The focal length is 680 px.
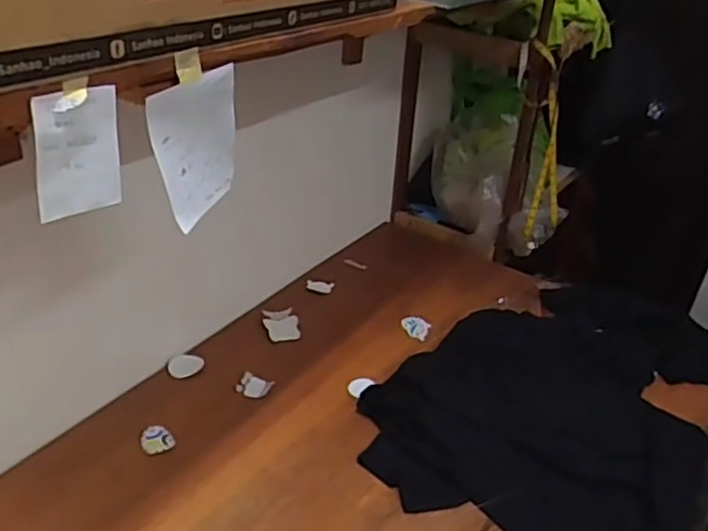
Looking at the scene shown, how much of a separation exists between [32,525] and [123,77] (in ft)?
2.224

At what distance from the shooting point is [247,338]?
4.460ft

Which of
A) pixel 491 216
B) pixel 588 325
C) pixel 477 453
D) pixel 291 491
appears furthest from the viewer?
pixel 491 216

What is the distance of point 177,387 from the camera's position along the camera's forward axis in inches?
48.29

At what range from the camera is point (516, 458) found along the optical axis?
1148mm

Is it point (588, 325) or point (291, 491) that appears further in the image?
point (588, 325)

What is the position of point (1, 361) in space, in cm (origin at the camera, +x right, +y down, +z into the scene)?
(-50.7, 14.0, 101.4)

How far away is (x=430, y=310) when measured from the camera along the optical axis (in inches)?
58.91

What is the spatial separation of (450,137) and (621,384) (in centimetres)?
78.0

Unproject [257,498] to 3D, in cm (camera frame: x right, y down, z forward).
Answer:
(-14.2, 34.7, 101.5)

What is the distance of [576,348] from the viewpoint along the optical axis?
138.2 cm

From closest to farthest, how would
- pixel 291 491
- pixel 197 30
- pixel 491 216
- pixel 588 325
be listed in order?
1. pixel 197 30
2. pixel 291 491
3. pixel 588 325
4. pixel 491 216

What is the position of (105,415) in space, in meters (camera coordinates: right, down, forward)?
(-0.410, 0.248, 1.151)

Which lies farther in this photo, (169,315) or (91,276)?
(169,315)

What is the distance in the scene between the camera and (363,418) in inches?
45.74

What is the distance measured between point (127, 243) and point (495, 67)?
4.445ft

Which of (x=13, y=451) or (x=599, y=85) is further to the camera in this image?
(x=599, y=85)

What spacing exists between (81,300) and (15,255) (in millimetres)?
132

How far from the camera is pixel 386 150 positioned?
5.738 feet

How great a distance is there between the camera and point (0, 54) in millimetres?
502

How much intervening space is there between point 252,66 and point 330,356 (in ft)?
2.078

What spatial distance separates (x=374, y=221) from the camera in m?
1.798

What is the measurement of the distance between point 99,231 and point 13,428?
0.319 metres
